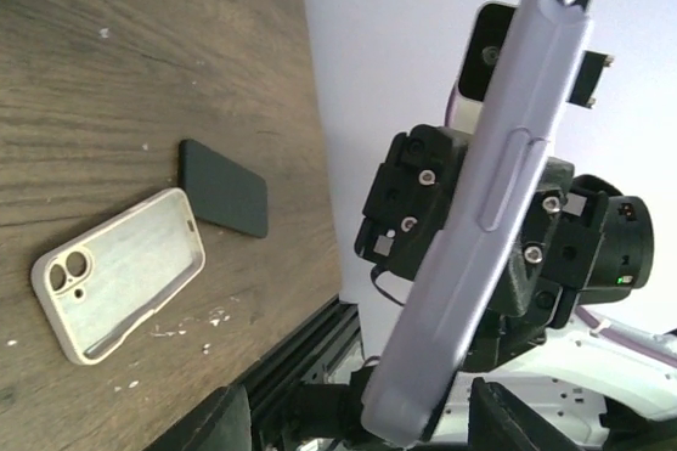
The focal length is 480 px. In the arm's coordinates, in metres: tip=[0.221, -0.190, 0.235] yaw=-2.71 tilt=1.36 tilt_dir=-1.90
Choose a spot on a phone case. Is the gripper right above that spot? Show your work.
Phone case: pixel (99, 285)
Where the gripper would land: (359, 411)
Gap right in the image ≈ 0.142 m (measured parallel to the ground, though from here the point appears left of the landing spot)
Gap up in the image ≈ 0.082 m
Image right, in the arm's axes = (cos(yaw), sin(yaw)) = (cos(-2.71), sin(-2.71)) = (-0.908, -0.418)
Image up, in the arm's axes = (-sin(yaw), cos(yaw)) = (0.418, -0.908)
Move = gap right × image right + gap up × image up = 0.142 × (-0.908, -0.418) + 0.082 × (0.418, -0.908) = (-0.095, -0.134) m
Goal = tip + move = (0.221, -0.190) + (-0.095, -0.134) = (0.126, -0.324) m
Distance to move = √((-0.095)² + (-0.134)²) = 0.164 m
Lined up (within 0.02 m)? 0.164 ≥ 0.02, so no
